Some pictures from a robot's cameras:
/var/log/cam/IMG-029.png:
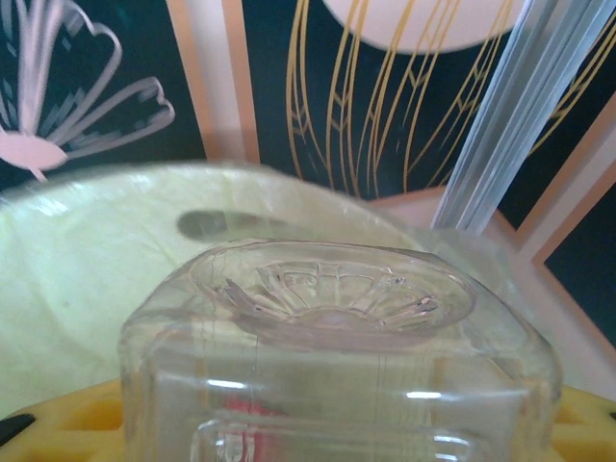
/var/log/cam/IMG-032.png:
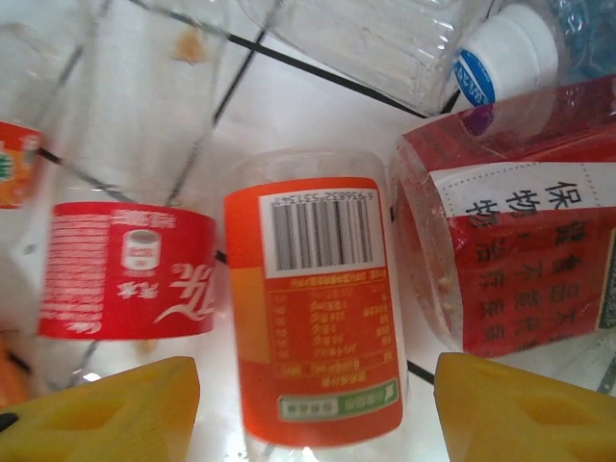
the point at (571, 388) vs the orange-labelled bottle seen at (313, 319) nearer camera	The point at (571, 388).
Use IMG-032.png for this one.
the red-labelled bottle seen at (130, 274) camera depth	4.9 inches.
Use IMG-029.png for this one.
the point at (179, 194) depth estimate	7.0 inches.
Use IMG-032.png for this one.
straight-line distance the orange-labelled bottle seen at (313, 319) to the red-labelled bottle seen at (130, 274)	2.5 inches.
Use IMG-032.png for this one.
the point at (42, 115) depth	8.5 inches.
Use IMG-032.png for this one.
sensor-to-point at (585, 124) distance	3.8 inches.
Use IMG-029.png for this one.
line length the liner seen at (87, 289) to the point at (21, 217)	2.2 inches.
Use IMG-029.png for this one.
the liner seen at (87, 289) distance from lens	7.8 inches.
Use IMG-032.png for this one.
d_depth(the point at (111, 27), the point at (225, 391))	1.6 inches.
